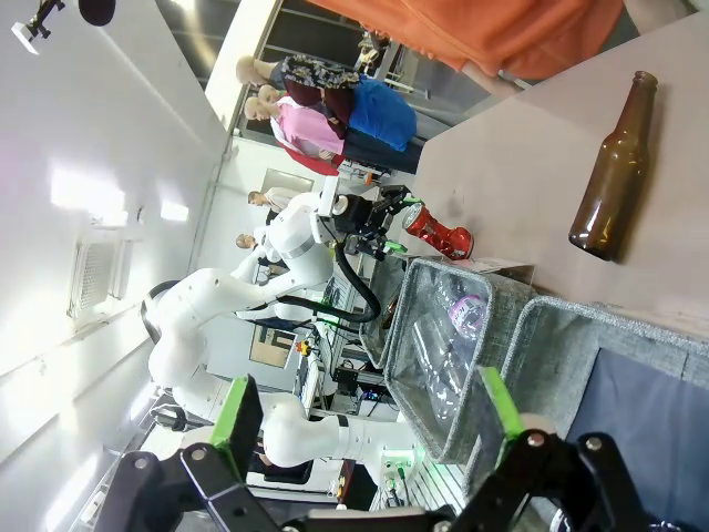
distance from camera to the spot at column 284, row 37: 5.1 m
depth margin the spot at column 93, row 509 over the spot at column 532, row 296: 2.1 m
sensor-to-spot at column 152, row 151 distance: 3.2 m
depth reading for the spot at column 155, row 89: 2.8 m
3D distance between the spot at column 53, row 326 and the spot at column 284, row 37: 4.9 m
